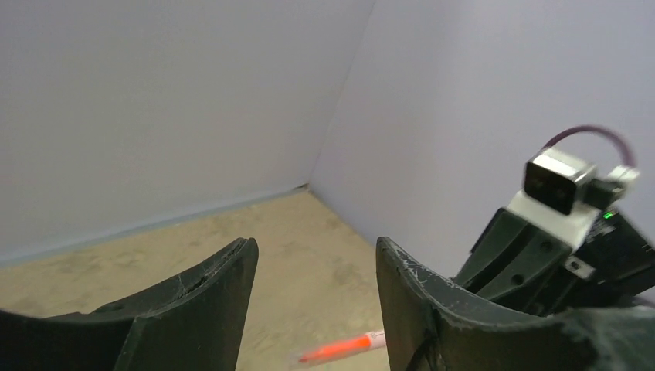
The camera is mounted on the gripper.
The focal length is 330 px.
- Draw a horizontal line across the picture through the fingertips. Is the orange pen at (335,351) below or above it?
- The orange pen at (335,351) appears below the fingertips in the picture.
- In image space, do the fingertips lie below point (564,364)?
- No.
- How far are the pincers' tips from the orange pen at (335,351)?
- My estimate: 2.6in.
